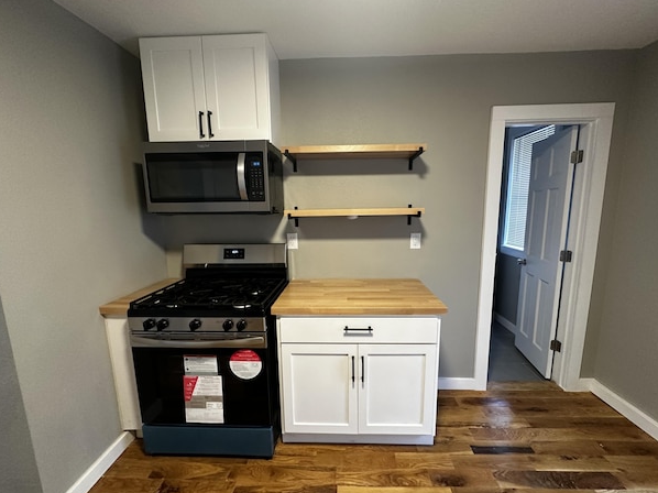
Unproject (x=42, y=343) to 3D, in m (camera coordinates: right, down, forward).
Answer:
(-1.27, 0.43, 1.35)

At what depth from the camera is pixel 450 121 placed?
2.05m

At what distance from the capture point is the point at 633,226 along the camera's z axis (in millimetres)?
1920

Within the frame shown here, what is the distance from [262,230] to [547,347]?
246 cm

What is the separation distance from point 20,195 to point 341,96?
1776 millimetres

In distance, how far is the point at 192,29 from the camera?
1708 millimetres

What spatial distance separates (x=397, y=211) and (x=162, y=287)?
5.36ft

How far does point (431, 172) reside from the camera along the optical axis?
2.10 metres

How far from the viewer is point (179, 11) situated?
5.07 ft

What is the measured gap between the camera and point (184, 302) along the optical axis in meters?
1.66

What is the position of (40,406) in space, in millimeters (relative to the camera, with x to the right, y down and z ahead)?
(-1264, 704, 1331)

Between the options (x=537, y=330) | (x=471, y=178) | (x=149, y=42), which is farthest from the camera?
(x=537, y=330)

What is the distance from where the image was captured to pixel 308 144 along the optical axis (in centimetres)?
212

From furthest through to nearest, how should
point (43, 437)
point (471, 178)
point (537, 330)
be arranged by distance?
1. point (537, 330)
2. point (471, 178)
3. point (43, 437)

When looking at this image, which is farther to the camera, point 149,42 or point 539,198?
point 539,198

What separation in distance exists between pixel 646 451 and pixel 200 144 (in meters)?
3.13

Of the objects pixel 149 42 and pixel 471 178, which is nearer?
pixel 149 42

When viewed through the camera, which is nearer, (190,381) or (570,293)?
(190,381)

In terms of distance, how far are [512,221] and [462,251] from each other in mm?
1613

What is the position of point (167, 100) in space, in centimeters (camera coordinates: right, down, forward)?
(-95, -86, 182)

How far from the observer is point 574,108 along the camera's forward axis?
196 centimetres

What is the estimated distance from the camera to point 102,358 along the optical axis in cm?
169

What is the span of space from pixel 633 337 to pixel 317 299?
83.3 inches
